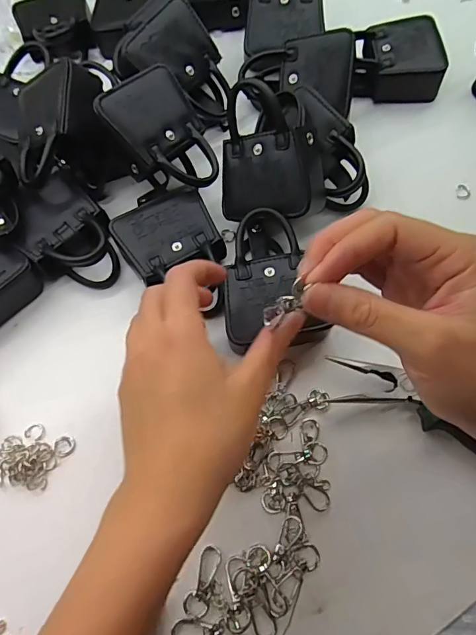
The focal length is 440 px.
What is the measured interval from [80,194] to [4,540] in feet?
0.844

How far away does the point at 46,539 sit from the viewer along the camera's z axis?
292 millimetres

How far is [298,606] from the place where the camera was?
0.267m

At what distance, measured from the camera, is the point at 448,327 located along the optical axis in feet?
0.591

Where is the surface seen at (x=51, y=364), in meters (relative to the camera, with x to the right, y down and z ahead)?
(-0.142, 0.036, 0.337)

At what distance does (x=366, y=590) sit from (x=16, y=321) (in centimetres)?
31.5

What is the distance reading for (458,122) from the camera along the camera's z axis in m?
0.418

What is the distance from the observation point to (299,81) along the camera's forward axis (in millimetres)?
384

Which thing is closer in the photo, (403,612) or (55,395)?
(403,612)

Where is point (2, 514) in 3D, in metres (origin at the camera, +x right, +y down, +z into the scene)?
(-0.158, 0.132, 0.297)

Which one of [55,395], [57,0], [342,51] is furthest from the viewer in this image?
[57,0]

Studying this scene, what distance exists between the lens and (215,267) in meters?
0.270

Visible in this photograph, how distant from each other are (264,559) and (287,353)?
0.135m

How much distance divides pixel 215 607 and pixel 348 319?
0.201 m

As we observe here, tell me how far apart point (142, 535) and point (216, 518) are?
0.347 ft

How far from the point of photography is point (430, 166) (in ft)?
1.328

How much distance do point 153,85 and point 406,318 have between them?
0.908ft

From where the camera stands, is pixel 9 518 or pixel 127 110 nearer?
pixel 9 518

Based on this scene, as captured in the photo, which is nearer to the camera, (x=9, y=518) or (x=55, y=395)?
(x=9, y=518)

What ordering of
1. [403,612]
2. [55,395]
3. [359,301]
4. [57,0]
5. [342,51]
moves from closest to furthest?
[359,301] < [403,612] < [55,395] < [342,51] < [57,0]

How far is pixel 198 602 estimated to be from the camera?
27.0 cm

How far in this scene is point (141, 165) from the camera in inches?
13.29

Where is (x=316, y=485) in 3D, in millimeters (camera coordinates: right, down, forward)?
(52, 111, 293)
